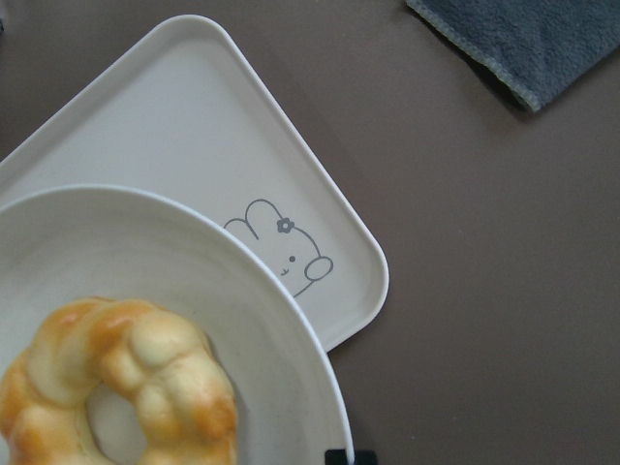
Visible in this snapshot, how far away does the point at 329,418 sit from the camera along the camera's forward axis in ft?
0.571

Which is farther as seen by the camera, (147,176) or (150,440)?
(147,176)

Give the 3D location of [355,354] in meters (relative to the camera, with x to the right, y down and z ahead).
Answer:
(0.026, 0.074, 0.271)

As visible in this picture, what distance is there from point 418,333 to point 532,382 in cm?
6.8

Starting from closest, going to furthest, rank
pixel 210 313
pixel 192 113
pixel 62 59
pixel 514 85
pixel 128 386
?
pixel 128 386 → pixel 210 313 → pixel 514 85 → pixel 192 113 → pixel 62 59

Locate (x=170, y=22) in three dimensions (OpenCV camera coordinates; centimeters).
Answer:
(-8.9, -13.3, 28.5)

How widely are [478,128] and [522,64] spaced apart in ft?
0.131

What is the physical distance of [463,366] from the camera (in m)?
0.259

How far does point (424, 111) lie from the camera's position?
263mm

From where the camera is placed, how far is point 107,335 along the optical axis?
181mm

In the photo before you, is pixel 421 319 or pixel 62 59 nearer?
pixel 421 319

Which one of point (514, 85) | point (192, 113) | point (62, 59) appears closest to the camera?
point (514, 85)

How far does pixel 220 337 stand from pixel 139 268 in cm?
4.9

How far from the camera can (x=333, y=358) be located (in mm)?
273

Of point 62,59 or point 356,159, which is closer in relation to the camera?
point 356,159

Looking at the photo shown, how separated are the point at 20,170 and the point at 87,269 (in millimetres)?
149

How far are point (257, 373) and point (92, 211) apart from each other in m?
0.102

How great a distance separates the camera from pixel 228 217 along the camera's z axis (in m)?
0.281

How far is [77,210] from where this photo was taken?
199 millimetres

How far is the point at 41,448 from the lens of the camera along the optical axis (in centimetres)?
18.9

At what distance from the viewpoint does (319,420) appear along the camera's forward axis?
178mm

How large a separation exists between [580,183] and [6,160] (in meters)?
0.364

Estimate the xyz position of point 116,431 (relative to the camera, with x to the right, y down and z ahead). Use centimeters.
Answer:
(-9.0, 9.2, 20.6)
